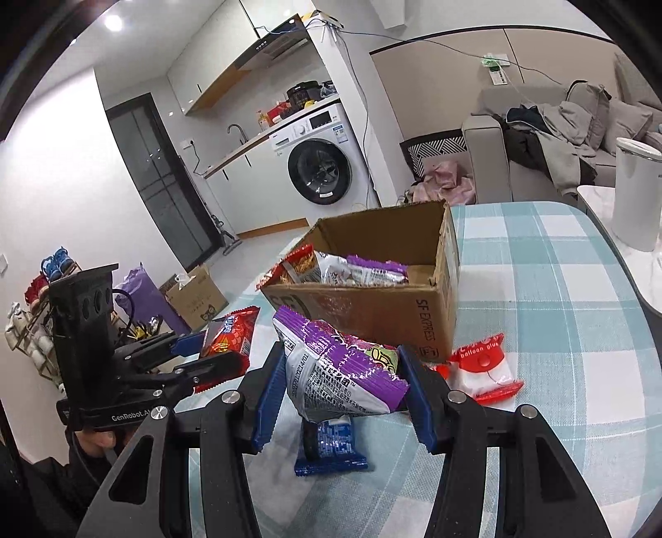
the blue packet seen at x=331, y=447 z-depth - 180 mm.
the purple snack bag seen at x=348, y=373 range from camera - 92 mm.
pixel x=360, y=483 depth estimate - 166 mm.
